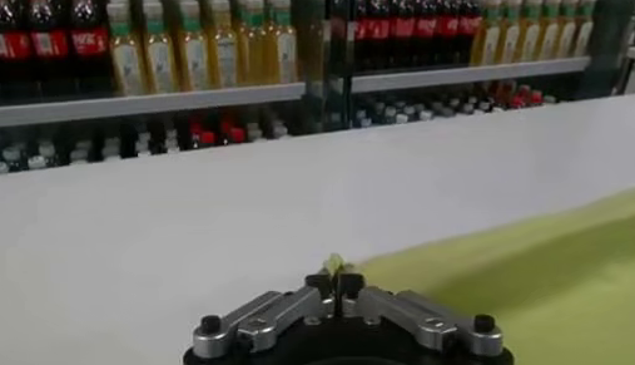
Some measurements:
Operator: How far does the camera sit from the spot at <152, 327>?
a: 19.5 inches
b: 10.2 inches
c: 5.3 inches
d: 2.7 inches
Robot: b
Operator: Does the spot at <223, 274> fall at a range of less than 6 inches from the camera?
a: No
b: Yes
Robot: a
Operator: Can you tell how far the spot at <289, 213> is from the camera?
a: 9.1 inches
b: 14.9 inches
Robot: b
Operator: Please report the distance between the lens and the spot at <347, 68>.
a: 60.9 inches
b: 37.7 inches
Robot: b
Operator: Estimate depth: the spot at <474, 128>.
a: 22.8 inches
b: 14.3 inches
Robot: a
